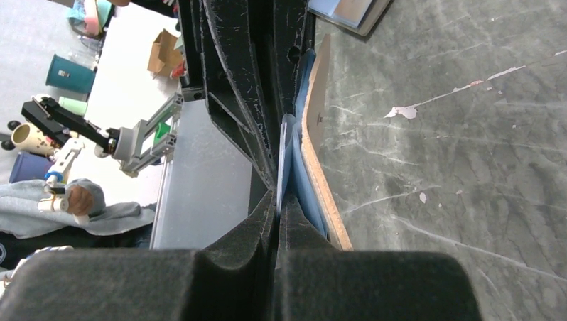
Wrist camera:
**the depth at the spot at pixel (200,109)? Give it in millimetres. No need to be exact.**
The camera is 717 millimeters from the spot at pixel (200,109).

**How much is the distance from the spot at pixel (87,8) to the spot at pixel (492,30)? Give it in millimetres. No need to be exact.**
Close to 3229 millimeters.

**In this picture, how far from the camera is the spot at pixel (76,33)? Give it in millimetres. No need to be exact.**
Close to 2603 millimeters.

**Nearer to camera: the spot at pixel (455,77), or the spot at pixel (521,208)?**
The spot at pixel (521,208) is closer to the camera.

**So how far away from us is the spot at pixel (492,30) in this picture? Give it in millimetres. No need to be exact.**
Somewhere near 235 millimeters.

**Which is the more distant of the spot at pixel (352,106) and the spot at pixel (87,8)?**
That would be the spot at pixel (87,8).

